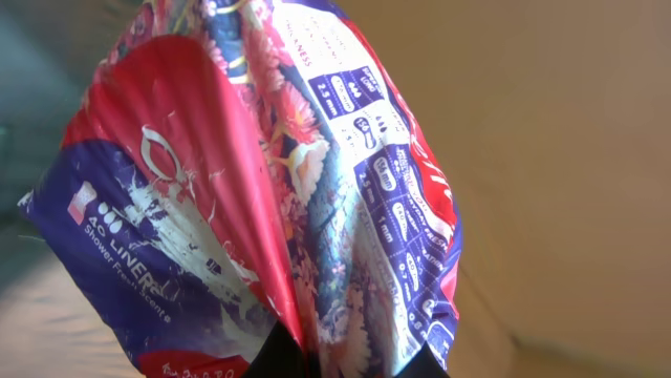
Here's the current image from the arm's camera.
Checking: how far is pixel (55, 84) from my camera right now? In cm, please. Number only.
37.7
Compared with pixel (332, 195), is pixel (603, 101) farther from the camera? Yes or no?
yes
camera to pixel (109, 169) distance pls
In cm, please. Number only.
8.5
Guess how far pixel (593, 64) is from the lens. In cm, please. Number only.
42.1
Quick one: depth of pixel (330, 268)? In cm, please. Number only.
6.9
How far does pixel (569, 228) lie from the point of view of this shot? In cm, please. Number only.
63.1
